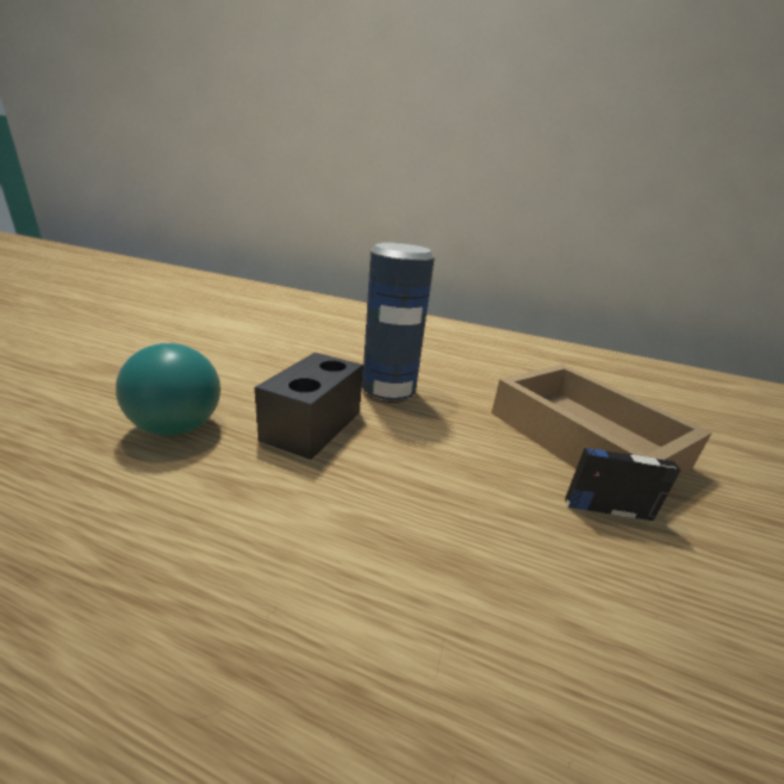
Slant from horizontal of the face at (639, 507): 90 deg
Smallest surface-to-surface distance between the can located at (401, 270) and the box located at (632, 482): 15.7 cm
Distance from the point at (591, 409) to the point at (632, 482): 13.6 cm
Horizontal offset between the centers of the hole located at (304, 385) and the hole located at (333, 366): 4.0 cm
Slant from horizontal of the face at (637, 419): 90 deg
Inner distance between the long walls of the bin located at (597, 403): 7.3 cm
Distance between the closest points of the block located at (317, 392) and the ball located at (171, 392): 3.1 cm
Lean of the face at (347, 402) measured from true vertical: 0 deg
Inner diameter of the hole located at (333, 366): 2.2 cm
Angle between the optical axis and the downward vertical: 62 deg
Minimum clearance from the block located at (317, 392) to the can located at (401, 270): 2.3 cm
